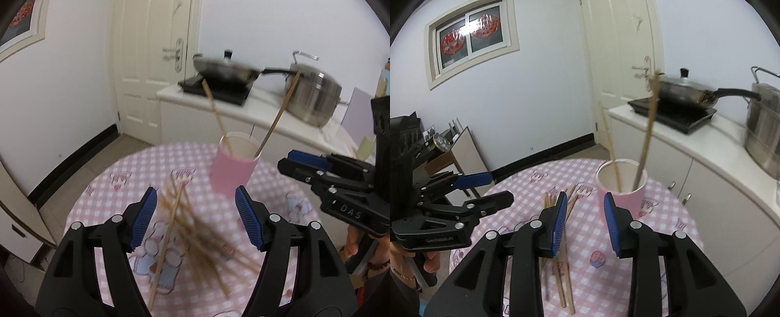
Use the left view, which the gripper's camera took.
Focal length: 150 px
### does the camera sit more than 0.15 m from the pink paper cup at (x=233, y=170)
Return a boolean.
True

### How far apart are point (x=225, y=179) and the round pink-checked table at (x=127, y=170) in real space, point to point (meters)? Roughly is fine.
0.23 m

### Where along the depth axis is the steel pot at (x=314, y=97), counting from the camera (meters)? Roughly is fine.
0.43 m

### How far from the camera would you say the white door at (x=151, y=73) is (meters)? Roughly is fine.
1.07 m

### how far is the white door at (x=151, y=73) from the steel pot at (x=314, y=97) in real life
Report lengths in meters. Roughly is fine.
1.13 m

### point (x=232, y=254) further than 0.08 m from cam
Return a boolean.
True

